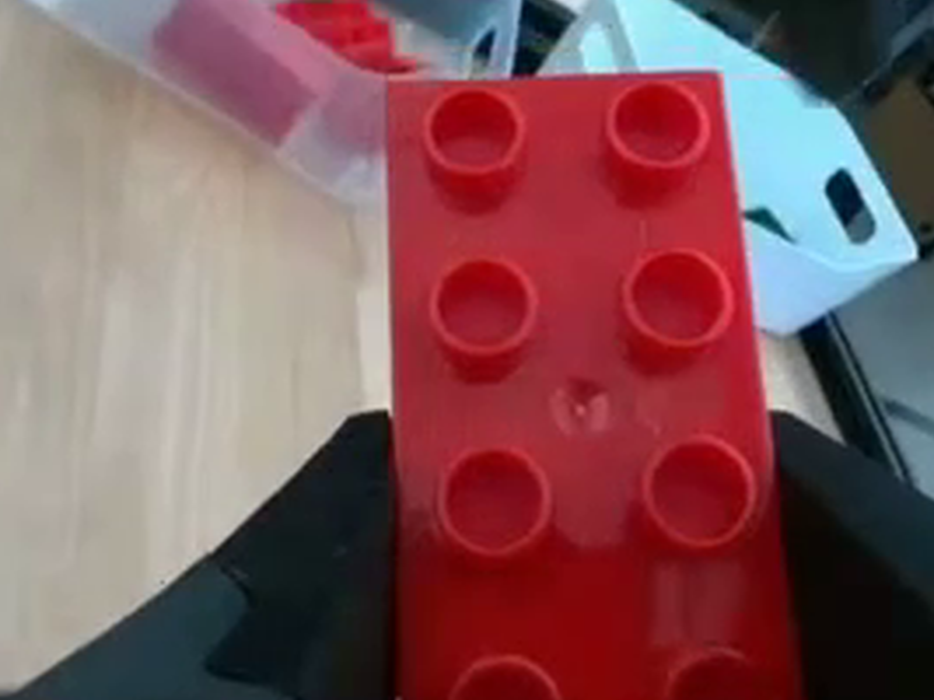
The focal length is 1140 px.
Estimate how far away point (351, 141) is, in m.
0.42
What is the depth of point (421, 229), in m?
0.10
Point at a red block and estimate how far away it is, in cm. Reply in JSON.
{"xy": [596, 617], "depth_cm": 9.0}
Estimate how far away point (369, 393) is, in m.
0.38
